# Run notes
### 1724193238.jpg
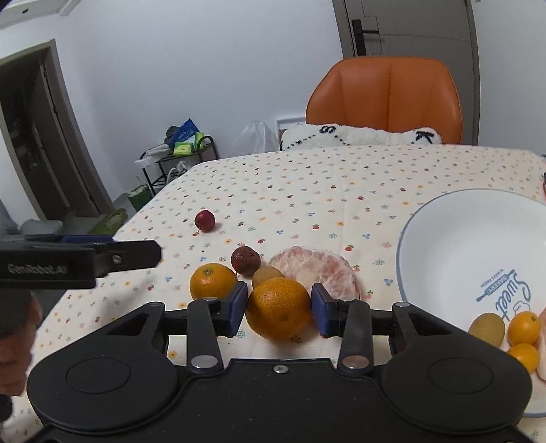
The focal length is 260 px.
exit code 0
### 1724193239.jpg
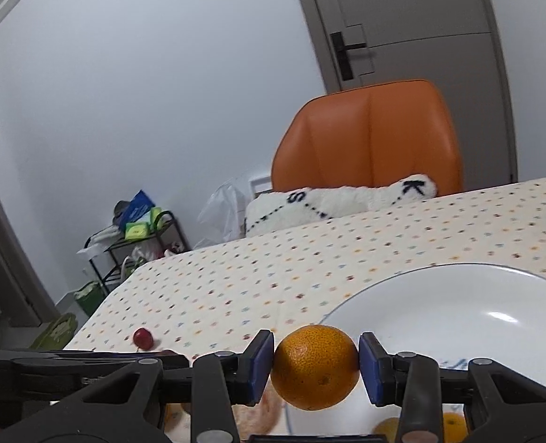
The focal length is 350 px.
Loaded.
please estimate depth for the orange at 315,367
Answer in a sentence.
Seen from the camera, the orange at 315,367 lies at a depth of 5 inches.
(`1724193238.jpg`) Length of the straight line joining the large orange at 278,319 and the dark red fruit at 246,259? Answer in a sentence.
distance from the large orange at 278,319 to the dark red fruit at 246,259 is roughly 4 inches
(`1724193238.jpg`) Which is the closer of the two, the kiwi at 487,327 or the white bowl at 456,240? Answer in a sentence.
Of the two, the kiwi at 487,327 and the white bowl at 456,240, the one nearest the camera is the kiwi.
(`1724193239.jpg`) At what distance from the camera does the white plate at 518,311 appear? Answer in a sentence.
The distance from the camera to the white plate at 518,311 comes out to 8 inches.
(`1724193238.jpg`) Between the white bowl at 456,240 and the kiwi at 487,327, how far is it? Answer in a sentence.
The distance separating the kiwi at 487,327 and the white bowl at 456,240 is roughly 4 inches.
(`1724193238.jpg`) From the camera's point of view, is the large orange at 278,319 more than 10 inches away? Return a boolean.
False
